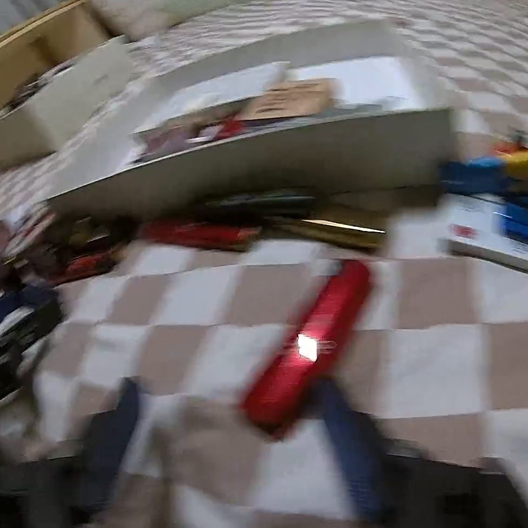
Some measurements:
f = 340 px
* **the red lighter at [311, 346] measured width:** 2.1 centimetres.
* **closest to lens, the box at [34, 128] or the red lighter at [311, 346]:** The red lighter.
